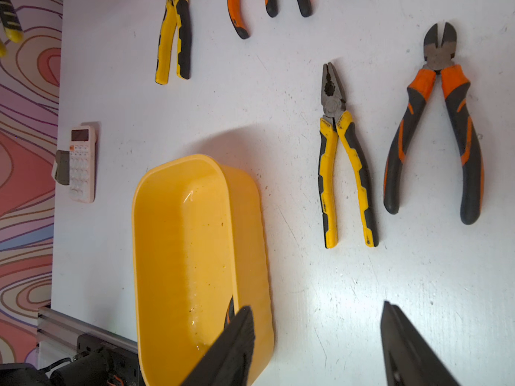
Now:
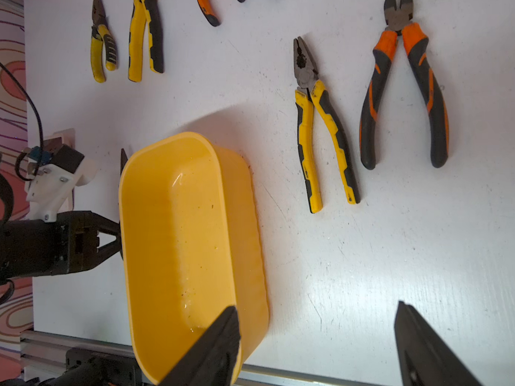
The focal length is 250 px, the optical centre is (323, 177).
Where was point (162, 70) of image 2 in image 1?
[188, 76]
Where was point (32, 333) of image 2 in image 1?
[49, 311]
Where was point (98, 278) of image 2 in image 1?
[112, 268]
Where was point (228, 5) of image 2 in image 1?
[258, 18]
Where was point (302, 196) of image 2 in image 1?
[317, 227]
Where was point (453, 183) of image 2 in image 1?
[482, 241]
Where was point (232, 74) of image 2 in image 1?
[257, 90]
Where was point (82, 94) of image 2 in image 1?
[111, 89]
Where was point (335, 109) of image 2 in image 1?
[361, 143]
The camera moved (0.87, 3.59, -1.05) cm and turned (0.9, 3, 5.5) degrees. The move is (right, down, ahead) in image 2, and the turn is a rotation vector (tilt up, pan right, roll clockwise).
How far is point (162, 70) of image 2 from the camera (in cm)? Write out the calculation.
Same point in image 1: (188, 76)
Lens distortion: small, but non-square pixels can throw off triangulation
Estimated depth ≈ 37.4 cm
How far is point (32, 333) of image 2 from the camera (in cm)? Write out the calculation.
Same point in image 1: (49, 311)
Lens distortion: small, but non-square pixels can throw off triangulation
Estimated depth ≈ 49.6 cm
